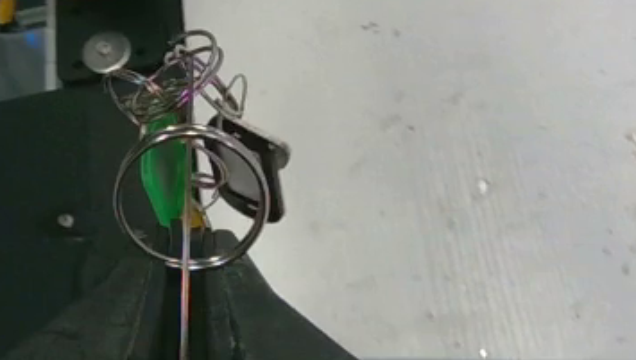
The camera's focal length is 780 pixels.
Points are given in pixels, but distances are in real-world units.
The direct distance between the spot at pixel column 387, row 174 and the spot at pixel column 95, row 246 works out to 6.4 inches.
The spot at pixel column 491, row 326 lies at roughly 15.3 inches from the camera.
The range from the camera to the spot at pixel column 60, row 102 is 17.9 inches.
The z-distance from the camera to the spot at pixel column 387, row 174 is 16.6 inches.
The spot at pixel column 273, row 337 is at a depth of 3.6 inches.
